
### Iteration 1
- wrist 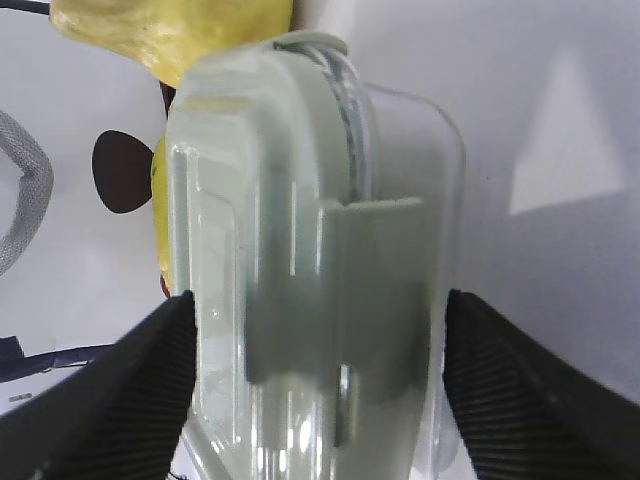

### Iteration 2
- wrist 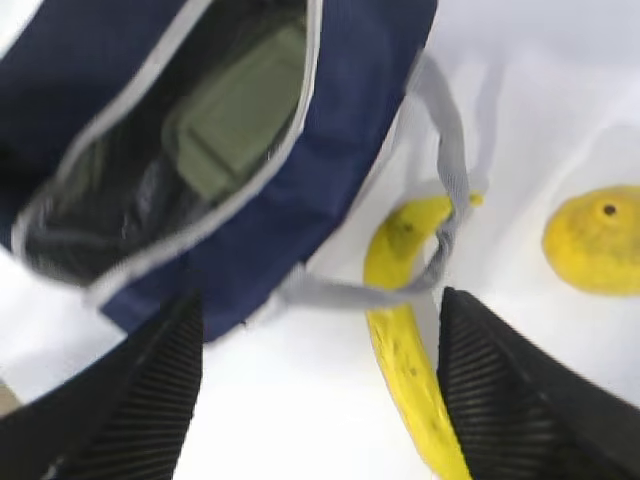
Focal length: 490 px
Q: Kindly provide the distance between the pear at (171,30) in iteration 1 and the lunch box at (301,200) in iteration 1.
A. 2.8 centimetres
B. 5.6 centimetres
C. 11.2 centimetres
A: C
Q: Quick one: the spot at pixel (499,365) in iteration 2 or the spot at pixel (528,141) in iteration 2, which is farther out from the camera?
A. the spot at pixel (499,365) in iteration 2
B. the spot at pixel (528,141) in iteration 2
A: B
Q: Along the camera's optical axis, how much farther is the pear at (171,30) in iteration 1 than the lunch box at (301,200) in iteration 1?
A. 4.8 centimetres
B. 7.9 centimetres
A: B
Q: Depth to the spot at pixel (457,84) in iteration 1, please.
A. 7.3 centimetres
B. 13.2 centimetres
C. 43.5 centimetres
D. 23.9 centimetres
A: B
